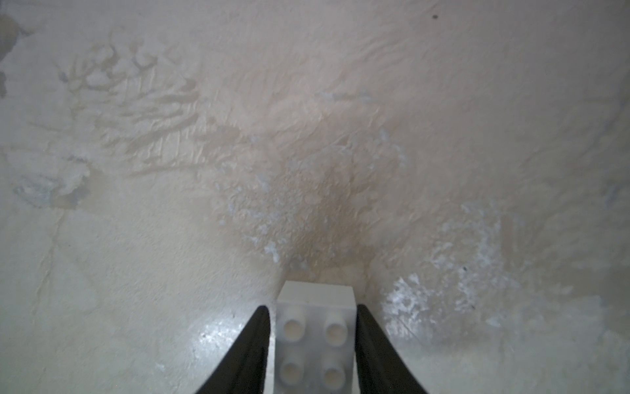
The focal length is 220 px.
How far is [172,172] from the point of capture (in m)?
0.110

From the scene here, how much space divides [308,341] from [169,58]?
0.436ft

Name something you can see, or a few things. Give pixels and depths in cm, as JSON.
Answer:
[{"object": "white brick", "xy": [313, 344], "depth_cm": 7.9}]

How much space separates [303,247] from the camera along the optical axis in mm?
106

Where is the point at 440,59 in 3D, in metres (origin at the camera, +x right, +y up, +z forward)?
(0.056, 0.055, 0.097)

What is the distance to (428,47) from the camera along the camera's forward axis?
0.318ft

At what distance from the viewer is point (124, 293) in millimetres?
115

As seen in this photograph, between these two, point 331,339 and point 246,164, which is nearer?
point 331,339

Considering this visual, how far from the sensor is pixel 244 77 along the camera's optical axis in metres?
0.105

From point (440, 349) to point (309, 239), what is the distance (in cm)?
7.7

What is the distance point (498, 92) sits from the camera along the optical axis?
0.096 m

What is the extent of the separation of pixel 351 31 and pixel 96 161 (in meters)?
0.139

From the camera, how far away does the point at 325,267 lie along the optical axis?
0.105 metres

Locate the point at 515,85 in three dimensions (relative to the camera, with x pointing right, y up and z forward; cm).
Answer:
(8.8, 4.4, 9.5)

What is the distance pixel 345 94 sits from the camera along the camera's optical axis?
3.97 inches

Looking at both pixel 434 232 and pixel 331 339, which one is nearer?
pixel 331 339

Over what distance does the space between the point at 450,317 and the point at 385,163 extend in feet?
0.236
